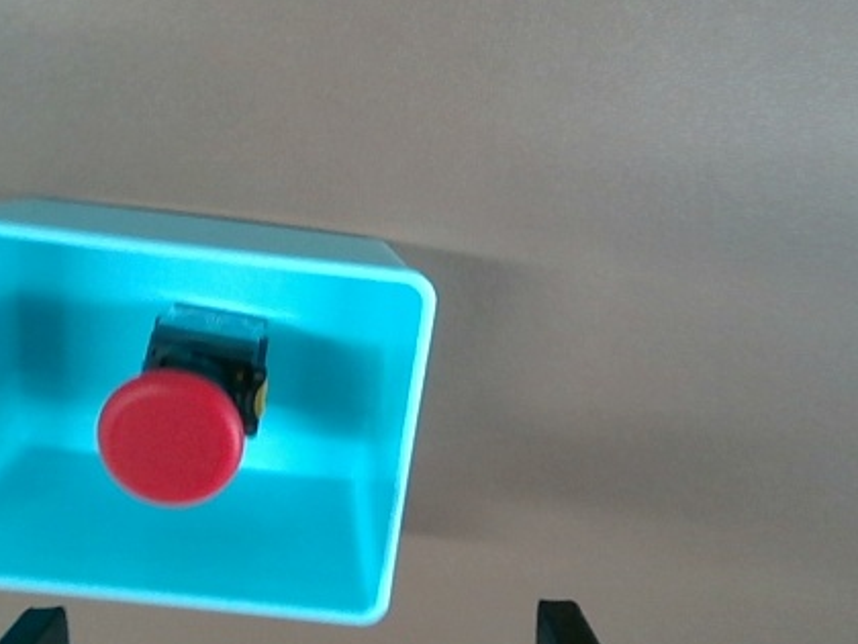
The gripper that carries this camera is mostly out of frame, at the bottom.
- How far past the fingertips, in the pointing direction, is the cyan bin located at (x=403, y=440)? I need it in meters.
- 0.05 meters along the approach axis.
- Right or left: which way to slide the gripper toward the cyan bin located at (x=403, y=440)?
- I'd say right.
